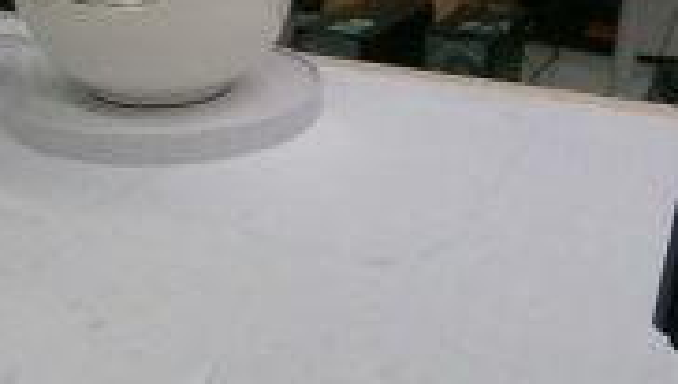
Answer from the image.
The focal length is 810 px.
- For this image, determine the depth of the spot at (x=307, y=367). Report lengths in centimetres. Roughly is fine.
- approximately 23 centimetres
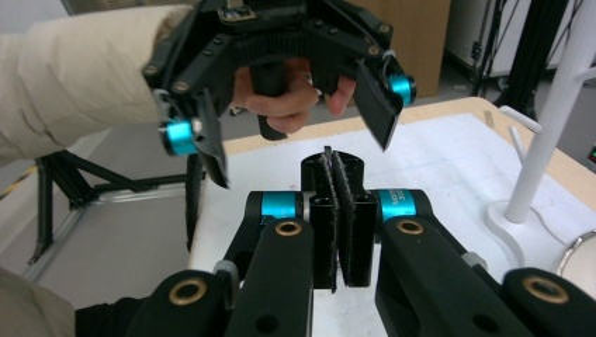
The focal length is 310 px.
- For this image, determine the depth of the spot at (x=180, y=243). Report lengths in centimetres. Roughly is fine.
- approximately 152 centimetres
